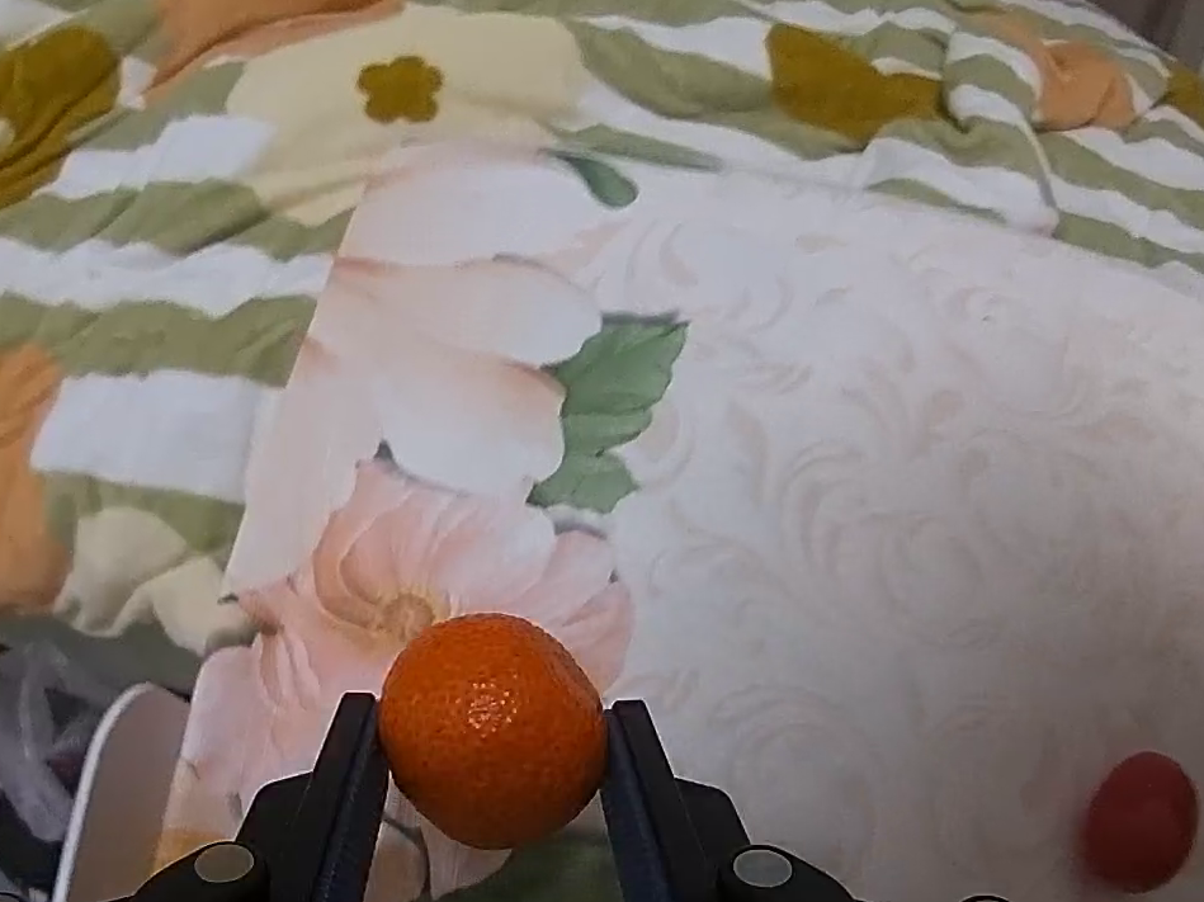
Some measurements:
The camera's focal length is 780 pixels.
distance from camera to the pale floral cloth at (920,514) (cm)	17.9
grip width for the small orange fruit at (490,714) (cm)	3.1
